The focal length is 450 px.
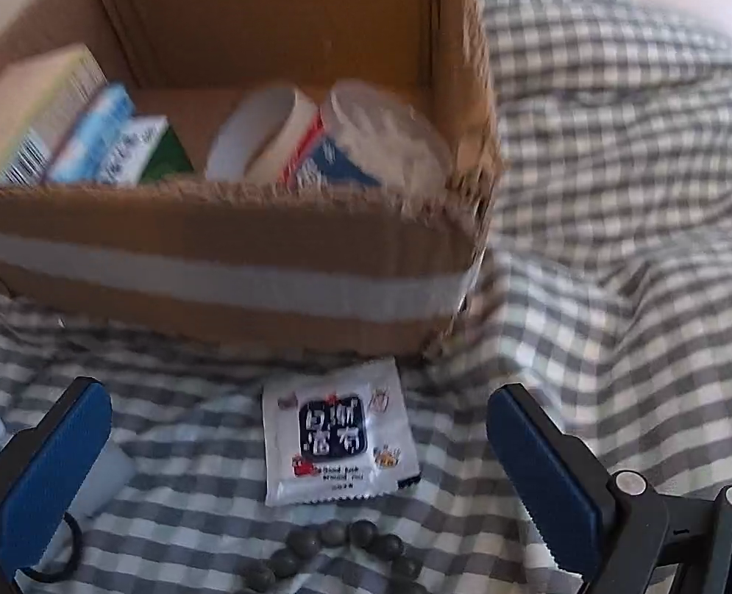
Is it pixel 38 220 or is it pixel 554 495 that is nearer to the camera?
pixel 554 495

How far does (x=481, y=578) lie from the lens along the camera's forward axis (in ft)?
0.462

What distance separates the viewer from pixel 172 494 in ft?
0.576

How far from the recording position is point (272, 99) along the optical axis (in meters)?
0.266

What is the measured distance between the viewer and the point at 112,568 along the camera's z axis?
14.6cm

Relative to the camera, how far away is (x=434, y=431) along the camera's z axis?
200 mm

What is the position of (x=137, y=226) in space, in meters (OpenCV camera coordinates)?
(-0.071, -0.021, 0.128)

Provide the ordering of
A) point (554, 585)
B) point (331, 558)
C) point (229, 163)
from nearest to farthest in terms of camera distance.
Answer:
point (554, 585)
point (331, 558)
point (229, 163)

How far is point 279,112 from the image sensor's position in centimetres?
27.6

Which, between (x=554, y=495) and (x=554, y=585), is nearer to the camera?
(x=554, y=495)

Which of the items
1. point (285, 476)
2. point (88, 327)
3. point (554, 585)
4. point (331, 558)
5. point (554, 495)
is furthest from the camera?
point (88, 327)

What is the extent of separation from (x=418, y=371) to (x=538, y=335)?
62 millimetres

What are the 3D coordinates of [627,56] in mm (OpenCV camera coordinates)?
(194, -161, 251)

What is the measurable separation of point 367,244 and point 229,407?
0.122 metres

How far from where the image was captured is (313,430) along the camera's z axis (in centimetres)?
19.2

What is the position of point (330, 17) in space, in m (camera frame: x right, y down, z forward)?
(-0.019, -0.193, 0.271)

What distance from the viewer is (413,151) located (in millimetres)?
183

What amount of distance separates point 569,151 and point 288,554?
28.0cm

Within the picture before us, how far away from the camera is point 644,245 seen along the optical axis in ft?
0.826

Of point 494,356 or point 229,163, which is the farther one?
point 229,163

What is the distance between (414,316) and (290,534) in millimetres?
101

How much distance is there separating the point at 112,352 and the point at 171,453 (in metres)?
0.086

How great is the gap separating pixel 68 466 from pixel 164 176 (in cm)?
18.3
